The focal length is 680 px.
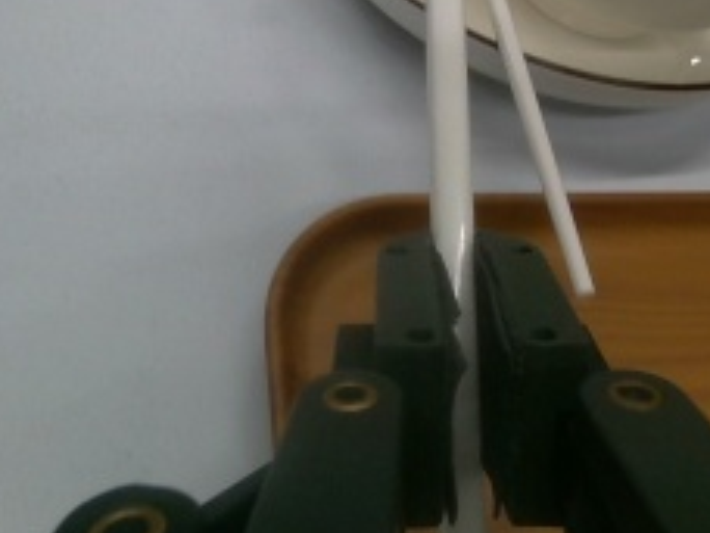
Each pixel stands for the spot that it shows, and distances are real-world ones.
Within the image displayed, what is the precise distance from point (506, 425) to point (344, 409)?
0.019 metres

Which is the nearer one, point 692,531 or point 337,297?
point 692,531

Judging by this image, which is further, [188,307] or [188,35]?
[188,35]

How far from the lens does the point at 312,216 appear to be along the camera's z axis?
0.174m

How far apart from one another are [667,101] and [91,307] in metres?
0.160

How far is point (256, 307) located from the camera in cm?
15.7

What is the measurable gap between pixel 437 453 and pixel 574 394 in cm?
1.6

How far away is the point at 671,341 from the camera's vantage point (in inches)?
6.54

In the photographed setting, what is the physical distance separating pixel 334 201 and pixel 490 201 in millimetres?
40

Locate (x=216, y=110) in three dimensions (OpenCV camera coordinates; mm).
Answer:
(-38, -43, 186)

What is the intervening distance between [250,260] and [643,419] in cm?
11.5

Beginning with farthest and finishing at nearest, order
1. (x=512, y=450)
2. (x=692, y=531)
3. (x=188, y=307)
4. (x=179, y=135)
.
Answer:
1. (x=179, y=135)
2. (x=188, y=307)
3. (x=512, y=450)
4. (x=692, y=531)

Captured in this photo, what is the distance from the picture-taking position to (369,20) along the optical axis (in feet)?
0.707

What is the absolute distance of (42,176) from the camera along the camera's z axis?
6.53 inches

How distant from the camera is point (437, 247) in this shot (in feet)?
0.304

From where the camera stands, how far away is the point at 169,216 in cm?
16.6

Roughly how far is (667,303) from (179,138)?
13.5 centimetres

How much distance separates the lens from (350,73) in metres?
0.202

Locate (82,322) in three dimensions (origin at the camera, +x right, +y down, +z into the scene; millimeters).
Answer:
(-58, 12, 148)

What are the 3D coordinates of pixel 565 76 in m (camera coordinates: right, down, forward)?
(0.056, -0.051, 0.175)

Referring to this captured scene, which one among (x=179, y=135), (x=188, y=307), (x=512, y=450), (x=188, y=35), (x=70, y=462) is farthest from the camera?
(x=188, y=35)

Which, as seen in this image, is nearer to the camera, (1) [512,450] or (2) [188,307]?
(1) [512,450]

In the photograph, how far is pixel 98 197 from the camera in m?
0.165
